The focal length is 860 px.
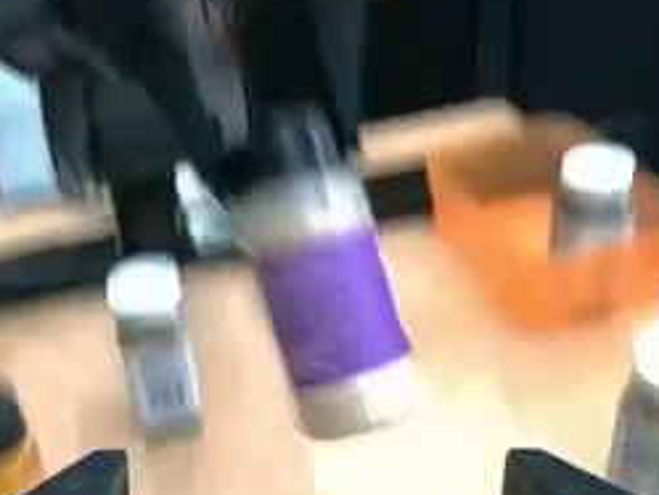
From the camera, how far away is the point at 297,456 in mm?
524

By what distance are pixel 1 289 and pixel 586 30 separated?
1.037 meters

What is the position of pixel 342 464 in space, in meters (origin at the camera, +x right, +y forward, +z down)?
(0.007, 0.518, 0.133)

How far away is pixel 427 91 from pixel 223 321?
0.891 meters

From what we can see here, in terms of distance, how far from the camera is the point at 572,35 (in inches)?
54.88

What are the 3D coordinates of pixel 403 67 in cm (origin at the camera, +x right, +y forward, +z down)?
(11.3, 143.4, -28.5)

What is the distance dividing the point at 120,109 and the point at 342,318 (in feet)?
1.221

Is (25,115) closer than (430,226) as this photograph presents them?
No

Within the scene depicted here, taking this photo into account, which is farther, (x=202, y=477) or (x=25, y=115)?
(x=25, y=115)

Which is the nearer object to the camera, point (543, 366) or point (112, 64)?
point (112, 64)

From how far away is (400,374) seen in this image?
30.1cm

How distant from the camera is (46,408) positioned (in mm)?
576

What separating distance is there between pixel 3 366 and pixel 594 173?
43.5 centimetres

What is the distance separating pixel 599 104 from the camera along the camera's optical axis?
1.458m

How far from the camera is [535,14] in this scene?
1.368 m

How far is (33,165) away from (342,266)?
6.718 feet

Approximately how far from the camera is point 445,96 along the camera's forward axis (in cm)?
145.4

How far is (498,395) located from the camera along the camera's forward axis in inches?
22.08

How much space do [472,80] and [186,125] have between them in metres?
1.166

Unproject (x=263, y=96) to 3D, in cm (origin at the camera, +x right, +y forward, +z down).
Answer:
(-2.4, 30.4, -5.2)

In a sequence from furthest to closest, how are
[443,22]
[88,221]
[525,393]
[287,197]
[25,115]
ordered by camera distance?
1. [25,115]
2. [443,22]
3. [88,221]
4. [525,393]
5. [287,197]

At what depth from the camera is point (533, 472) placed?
0.097 meters

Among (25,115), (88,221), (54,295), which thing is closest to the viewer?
(54,295)
